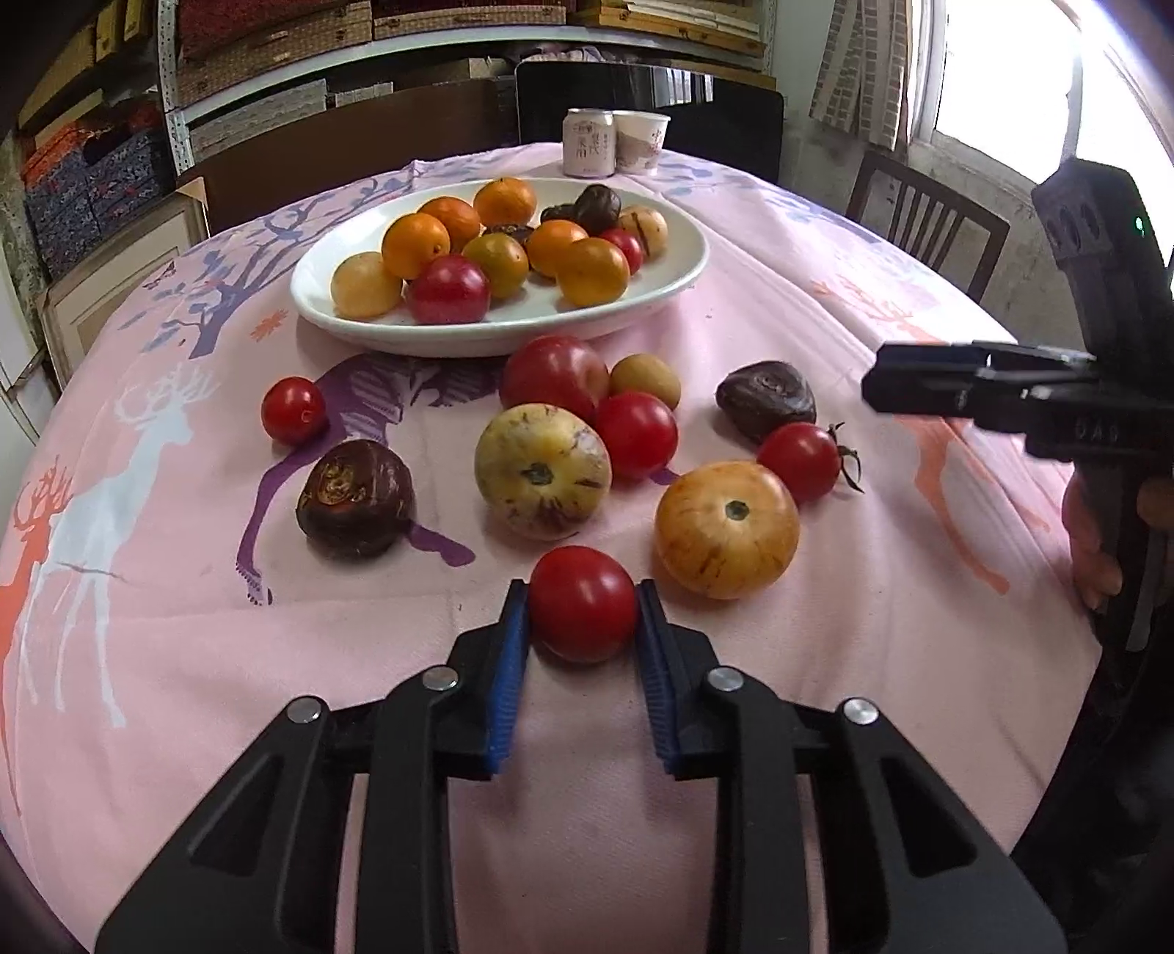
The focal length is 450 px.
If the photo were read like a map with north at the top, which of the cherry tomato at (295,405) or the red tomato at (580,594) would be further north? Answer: the cherry tomato
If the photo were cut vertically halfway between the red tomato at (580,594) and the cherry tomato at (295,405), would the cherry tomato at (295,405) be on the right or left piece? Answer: left
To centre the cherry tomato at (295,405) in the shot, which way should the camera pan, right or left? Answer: left
